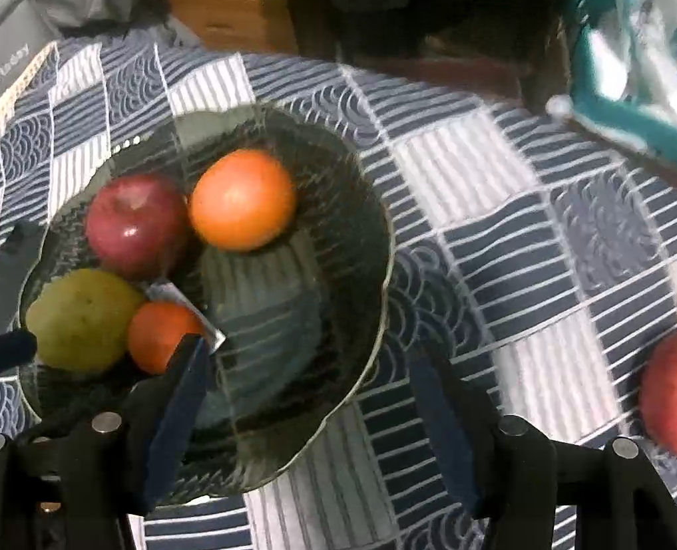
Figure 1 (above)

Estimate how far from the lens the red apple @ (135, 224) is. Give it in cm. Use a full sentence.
The red apple @ (135, 224) sits 21.7 cm from the camera.
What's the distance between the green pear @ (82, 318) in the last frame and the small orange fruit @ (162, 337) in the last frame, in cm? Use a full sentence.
Between the green pear @ (82, 318) in the last frame and the small orange fruit @ (162, 337) in the last frame, the distance is 4.9 cm.
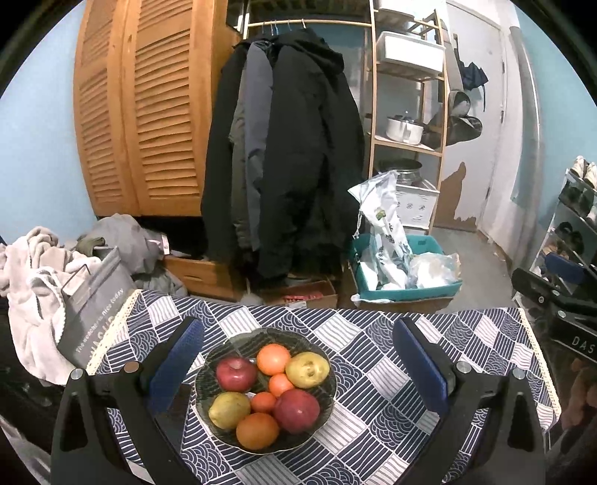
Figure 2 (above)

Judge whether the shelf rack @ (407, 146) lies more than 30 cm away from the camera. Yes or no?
yes
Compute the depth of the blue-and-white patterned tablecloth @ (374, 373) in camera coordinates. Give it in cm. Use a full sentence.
Measured from the camera, the blue-and-white patterned tablecloth @ (374, 373) is 36.6 cm away.
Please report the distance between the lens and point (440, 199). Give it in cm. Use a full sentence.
The z-distance from the camera to point (440, 199) is 152.5 cm.
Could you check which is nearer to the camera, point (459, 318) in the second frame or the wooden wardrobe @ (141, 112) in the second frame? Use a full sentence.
Between point (459, 318) in the second frame and the wooden wardrobe @ (141, 112) in the second frame, the one that comes first in depth is point (459, 318) in the second frame.
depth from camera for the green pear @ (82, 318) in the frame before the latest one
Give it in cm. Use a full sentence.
In camera coordinates, the green pear @ (82, 318) in the frame before the latest one has a depth of 19.5 cm.
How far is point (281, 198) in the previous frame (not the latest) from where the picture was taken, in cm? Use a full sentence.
The photo places point (281, 198) in the previous frame (not the latest) at a depth of 21.9 cm.
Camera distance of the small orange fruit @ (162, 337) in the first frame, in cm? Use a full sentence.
The small orange fruit @ (162, 337) in the first frame is at a depth of 20.1 cm.
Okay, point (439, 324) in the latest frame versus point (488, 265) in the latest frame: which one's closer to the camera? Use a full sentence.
When point (439, 324) in the latest frame and point (488, 265) in the latest frame are compared by distance to the camera, the closer is point (439, 324) in the latest frame.
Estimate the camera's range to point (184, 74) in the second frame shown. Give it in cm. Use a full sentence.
Point (184, 74) in the second frame shown has a depth from the camera of 46.9 cm.
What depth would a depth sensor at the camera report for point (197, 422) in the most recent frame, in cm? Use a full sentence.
Measured from the camera, point (197, 422) in the most recent frame is 29.2 cm away.
